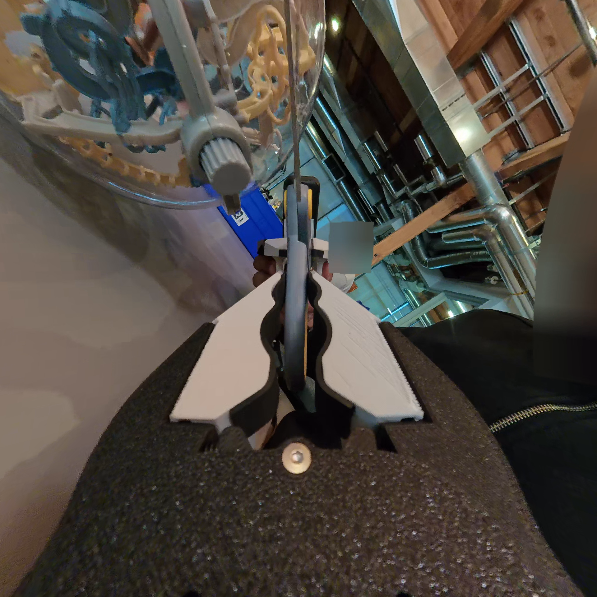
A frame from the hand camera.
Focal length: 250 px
If I drew a straight line from pixel 142,42 to the scissors handle near 294,323, how long would it be? [centimeters] Answer: Roughly 11.9 cm
If I drew a straight line from pixel 72,214 to pixel 519,283, how long would it be? [centimeters] Answer: Roughly 343.1 cm
If I drew a straight line from pixel 66,122 to pixel 238,385, how long would it be? [centimeters] Answer: Roughly 13.8 cm
If I drew a straight line from pixel 410,190 to pixel 402,179, how long would it be? [centimeters] Answer: Roughly 36.4 cm
camera to pixel 142,42 distance pls
[centimeters] Answer: Roughly 8.8 cm
depth of the scissors handle near 294,323
[centimeters] Answer: Roughly 12.0 cm
depth from camera for pixel 238,385
[centimeters] Answer: Roughly 7.1 cm
Identify the one closer to the camera: pixel 402,179 or pixel 66,122. Answer: Pixel 66,122
